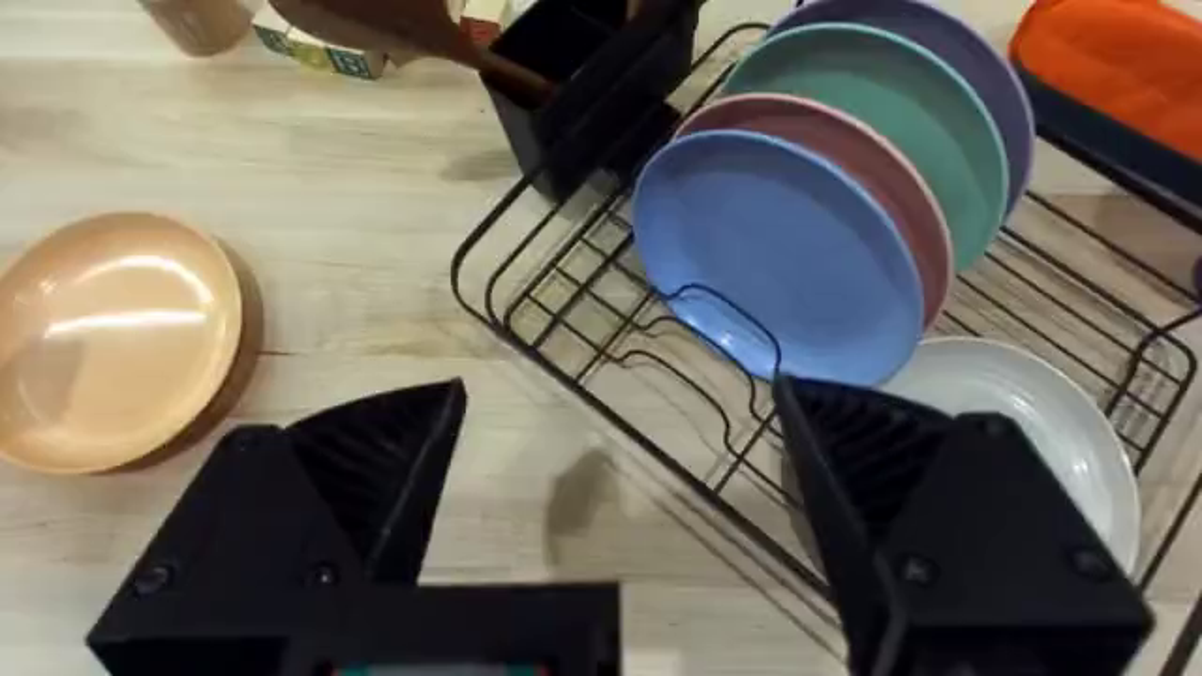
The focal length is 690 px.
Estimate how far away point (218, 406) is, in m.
0.445
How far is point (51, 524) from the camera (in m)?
0.427
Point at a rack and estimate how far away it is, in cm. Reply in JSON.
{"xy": [549, 282], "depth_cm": 47.6}
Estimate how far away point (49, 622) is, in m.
0.408
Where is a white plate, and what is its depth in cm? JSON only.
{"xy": [966, 374], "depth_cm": 42.9}
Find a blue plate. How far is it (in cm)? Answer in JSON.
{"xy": [761, 226], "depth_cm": 38.5}
